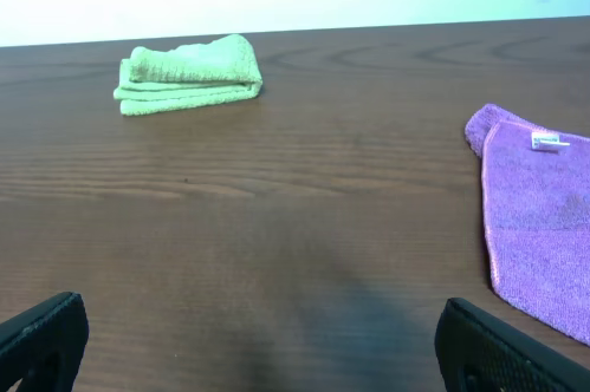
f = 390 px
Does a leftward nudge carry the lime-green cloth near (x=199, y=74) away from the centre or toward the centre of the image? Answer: Away from the centre
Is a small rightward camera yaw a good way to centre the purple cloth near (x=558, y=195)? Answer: Yes
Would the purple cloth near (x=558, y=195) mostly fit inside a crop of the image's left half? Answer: No
